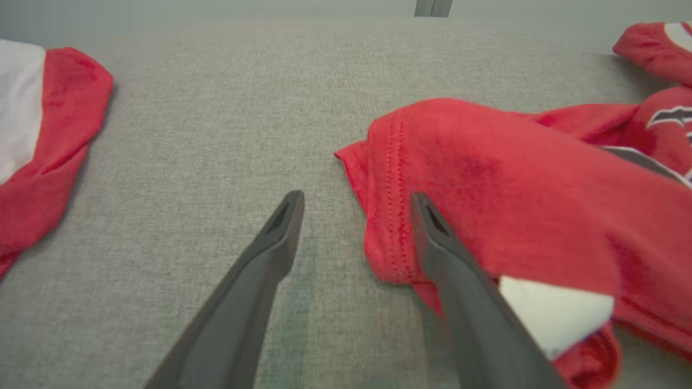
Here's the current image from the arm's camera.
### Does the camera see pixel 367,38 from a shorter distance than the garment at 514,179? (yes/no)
No.

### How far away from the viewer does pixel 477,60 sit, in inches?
Its depth is about 8.6 in.

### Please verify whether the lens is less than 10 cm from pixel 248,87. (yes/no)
No.

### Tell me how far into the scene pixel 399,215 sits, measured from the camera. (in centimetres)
About 11.0 cm from the camera.

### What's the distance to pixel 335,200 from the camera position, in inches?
It's 5.3 in away.

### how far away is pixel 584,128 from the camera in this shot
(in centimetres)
I'd say 14.0 cm.

